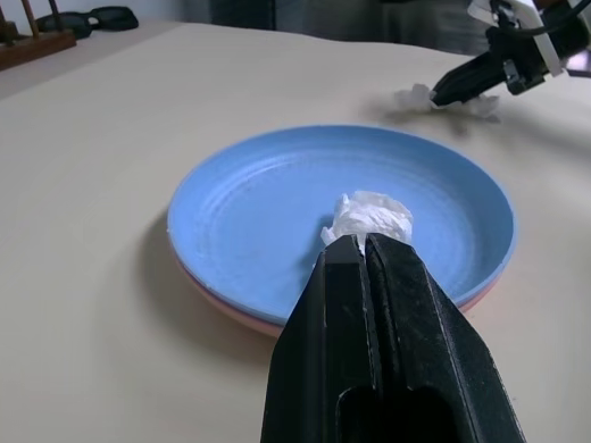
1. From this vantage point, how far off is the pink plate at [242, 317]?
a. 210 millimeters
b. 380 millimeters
a
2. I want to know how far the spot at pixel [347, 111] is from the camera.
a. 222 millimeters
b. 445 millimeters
b
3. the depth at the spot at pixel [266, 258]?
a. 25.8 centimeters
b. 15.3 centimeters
a
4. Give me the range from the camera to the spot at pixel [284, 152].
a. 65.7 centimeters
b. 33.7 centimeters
b
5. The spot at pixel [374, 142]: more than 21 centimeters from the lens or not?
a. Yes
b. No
a
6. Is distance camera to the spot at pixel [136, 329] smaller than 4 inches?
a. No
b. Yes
a
